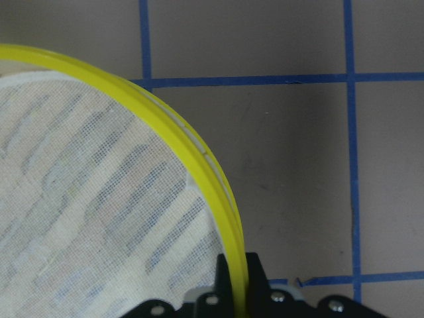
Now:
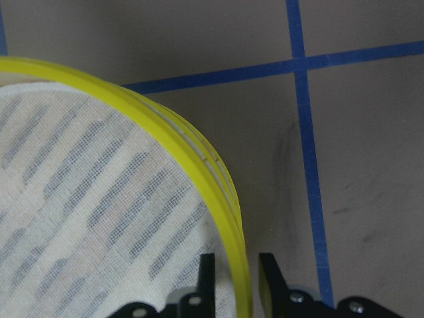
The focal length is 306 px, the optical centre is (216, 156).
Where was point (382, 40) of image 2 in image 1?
[204, 73]
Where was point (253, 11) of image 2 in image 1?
[118, 43]
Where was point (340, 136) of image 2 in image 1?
hidden
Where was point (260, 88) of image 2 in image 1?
hidden
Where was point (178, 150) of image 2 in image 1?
moved
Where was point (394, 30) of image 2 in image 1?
[213, 67]
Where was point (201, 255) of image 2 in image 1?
moved
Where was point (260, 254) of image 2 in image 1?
on the gripper
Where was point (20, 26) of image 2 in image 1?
out of view
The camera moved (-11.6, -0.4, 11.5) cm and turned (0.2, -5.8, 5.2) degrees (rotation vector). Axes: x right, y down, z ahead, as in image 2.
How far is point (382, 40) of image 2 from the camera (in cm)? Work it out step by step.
In image 1: (204, 73)
Lens distortion: small
Without the rotation = (204, 73) rotated by (-0.2, 5.8, -5.2) degrees = (228, 74)
Parallax in x = 228 - 382 = -154 px
Pixels from centre = 228 - 216 = 12 px
Depth = (focal length * move right - pixels from centre * move ahead) / parallax = (306 * (-11.6) - 12 * 11.5) / (-154) = (-3549.6 - 138) / (-154) = -3687.6 / (-154) = 23.9 cm
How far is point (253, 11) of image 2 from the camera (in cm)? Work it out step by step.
In image 1: (118, 43)
Lens distortion: small
Without the rotation = (118, 43) rotated by (-0.2, 5.8, -5.2) degrees = (142, 55)
Parallax in x = 142 - 253 = -111 px
Pixels from centre = 142 - 216 = -74 px
Depth = (focal length * move right - pixels from centre * move ahead) / parallax = (306 * (-11.6) - (-74) * 11.5) / (-111) = (-3549.6 - (-851)) / (-111) = -2698.6 / (-111) = 24.3 cm
